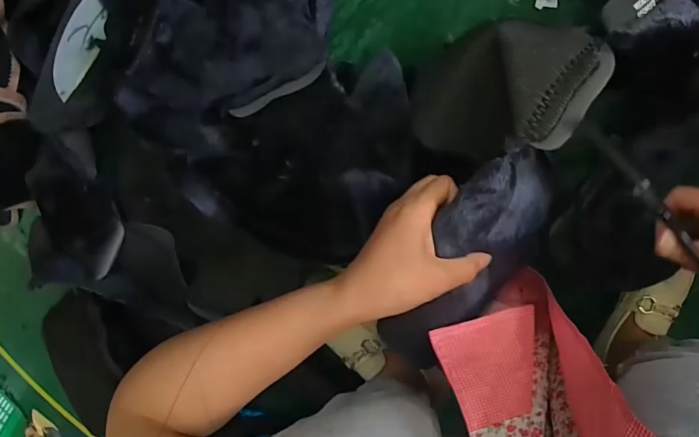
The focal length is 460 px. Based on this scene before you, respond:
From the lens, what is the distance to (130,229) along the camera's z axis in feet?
1.94

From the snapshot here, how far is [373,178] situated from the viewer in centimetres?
41.6

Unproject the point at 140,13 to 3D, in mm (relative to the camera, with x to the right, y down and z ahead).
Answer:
(-190, -160, 331)

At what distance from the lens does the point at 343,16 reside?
434 mm

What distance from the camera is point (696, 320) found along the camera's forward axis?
0.55 m

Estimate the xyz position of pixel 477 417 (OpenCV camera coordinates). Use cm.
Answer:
(8.2, 14.2, 29.4)

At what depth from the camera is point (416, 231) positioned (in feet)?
1.00

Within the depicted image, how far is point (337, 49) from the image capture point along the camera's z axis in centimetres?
45.1

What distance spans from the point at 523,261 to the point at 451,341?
10.8 cm

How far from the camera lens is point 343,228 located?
44.1cm

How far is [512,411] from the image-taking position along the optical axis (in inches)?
11.74

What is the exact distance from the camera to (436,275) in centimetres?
29.9

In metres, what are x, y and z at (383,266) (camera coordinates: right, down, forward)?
(0.022, 0.031, 0.301)

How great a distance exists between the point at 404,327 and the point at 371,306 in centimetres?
7.9
